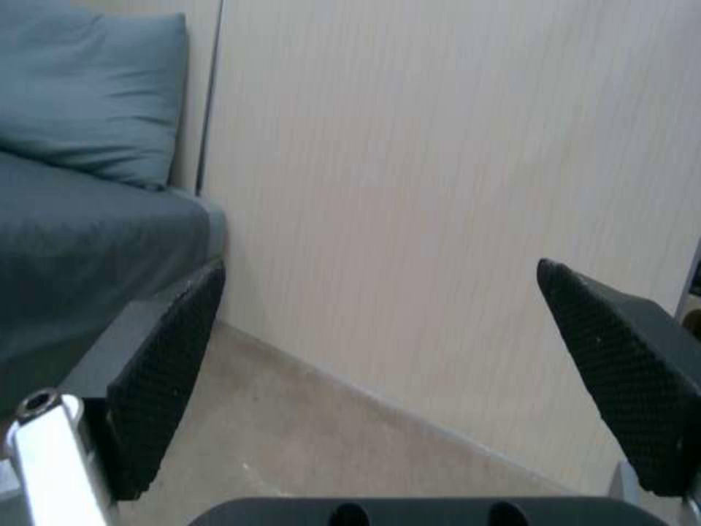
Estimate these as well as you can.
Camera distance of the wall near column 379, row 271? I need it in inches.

40.8 in

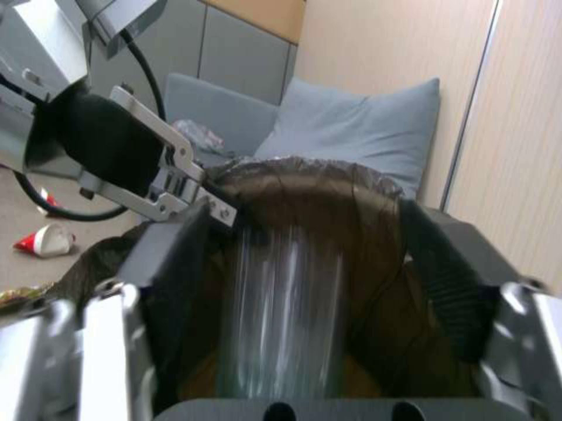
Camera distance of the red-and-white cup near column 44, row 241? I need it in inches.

34.9 in

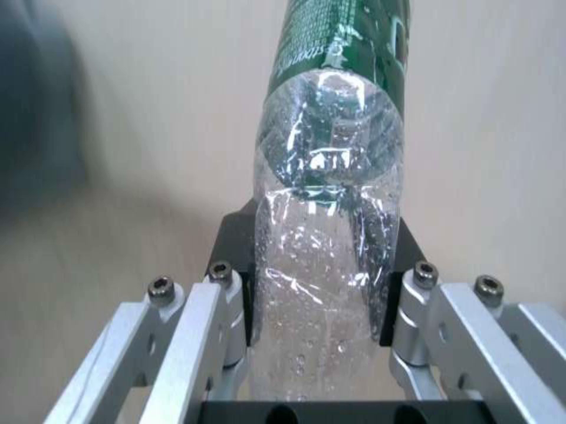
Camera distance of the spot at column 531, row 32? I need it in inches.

17.9 in

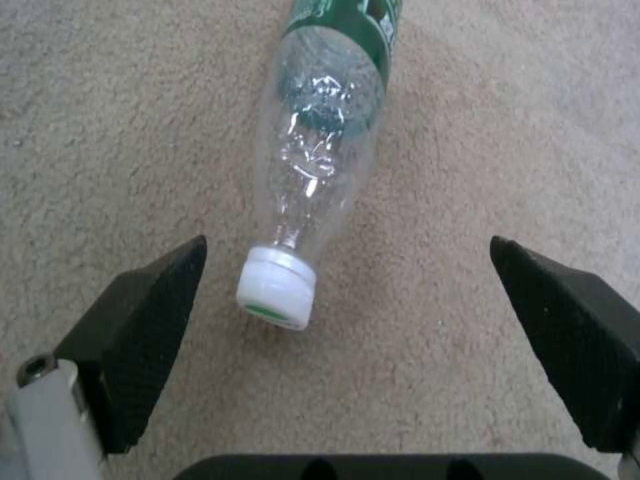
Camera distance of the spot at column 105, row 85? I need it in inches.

6.7 in

